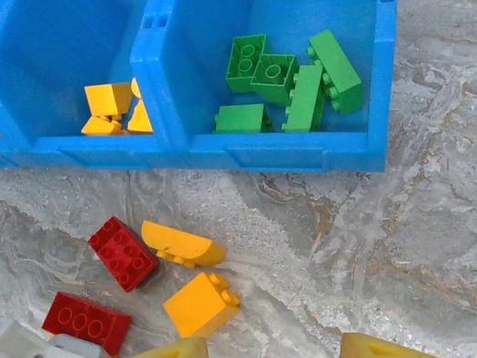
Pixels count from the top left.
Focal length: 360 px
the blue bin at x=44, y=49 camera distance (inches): 12.3
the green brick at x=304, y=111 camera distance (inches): 10.8
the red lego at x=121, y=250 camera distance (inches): 11.5
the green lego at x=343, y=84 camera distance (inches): 10.8
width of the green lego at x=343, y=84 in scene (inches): 0.9
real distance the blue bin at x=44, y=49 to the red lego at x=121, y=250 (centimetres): 19.3
